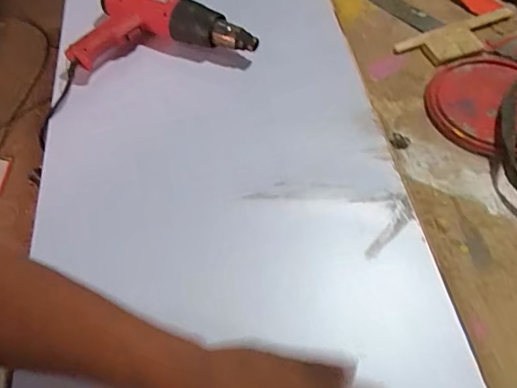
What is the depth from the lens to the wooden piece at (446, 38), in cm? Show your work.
Edges: (393, 52), (515, 12)
Actual span across the line of sight ~ 20.5 cm
Span in pixels = sqrt((515 - 393)**2 + (52 - 12)**2) = 128 px
Focal length ~ 480 px
Depth = focal length * actual span / span in pixels = 480 * 20.5 / 128 = 76.9 cm
